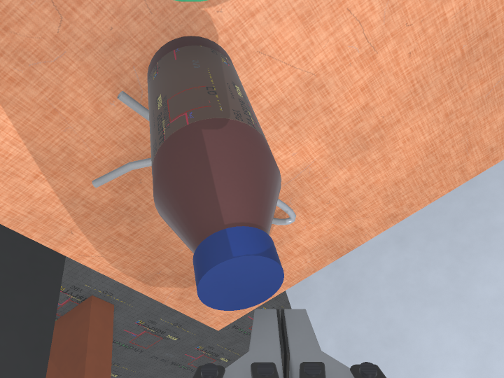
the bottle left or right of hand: left
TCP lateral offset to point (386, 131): 9.7 cm right
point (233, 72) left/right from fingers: 1.9 cm left
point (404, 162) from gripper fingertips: 24.4 cm
